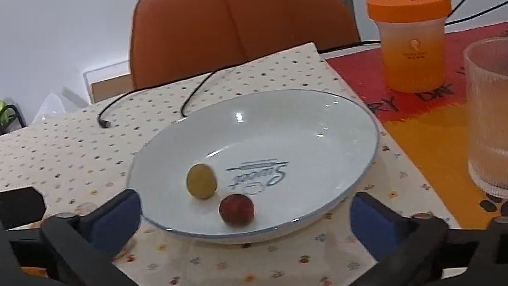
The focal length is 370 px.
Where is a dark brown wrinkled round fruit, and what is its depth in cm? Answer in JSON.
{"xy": [237, 209], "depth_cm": 25.9}
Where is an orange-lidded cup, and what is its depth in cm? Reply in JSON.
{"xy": [408, 17], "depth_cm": 35.9}
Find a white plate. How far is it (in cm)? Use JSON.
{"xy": [292, 149], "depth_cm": 34.4}
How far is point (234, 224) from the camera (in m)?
0.261
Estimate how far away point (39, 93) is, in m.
1.832
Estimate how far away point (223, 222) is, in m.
0.272
